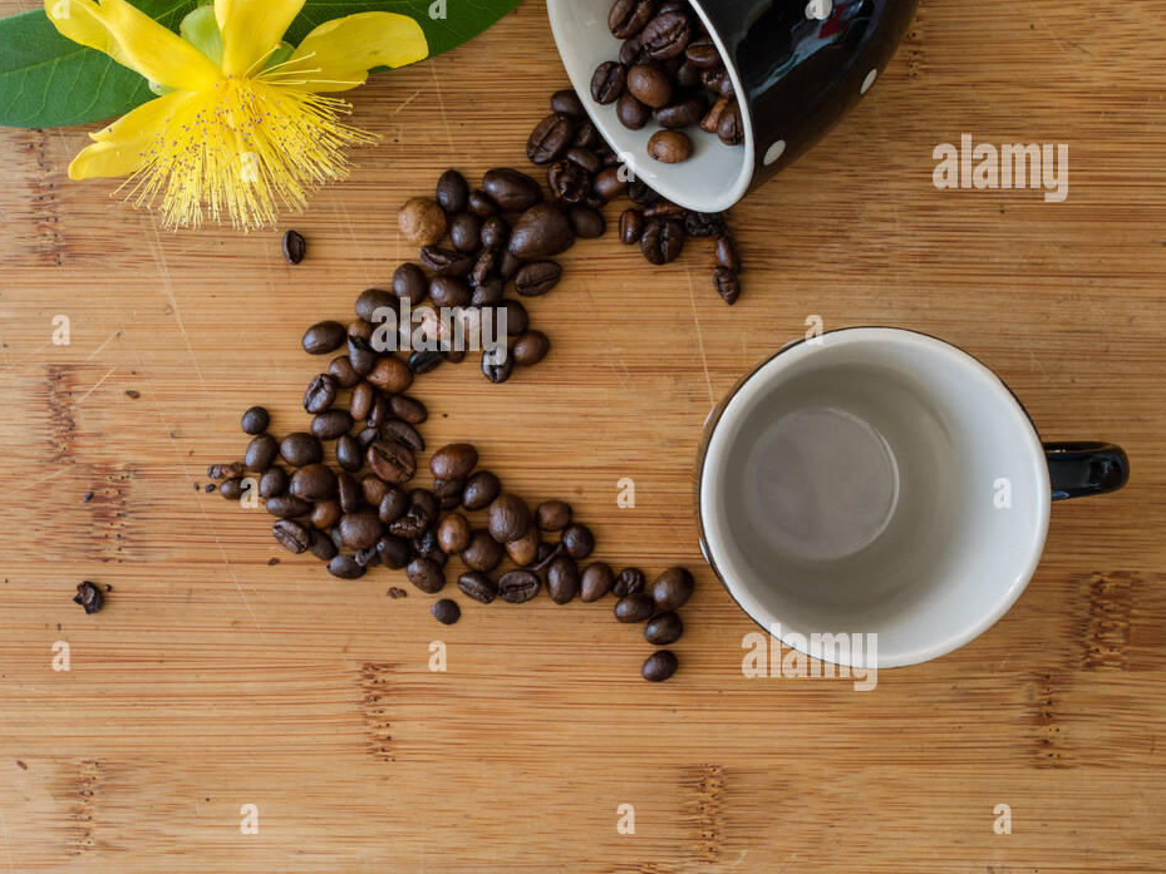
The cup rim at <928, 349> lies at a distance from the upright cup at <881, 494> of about 0.054 meters.
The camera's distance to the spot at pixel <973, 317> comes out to 0.363 meters.
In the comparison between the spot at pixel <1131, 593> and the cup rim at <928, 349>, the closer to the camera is the cup rim at <928, 349>.
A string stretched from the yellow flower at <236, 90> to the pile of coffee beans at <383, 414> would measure 0.091 meters.
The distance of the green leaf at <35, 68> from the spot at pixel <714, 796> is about 0.250 meters.
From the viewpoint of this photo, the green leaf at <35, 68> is 0.346 meters away.
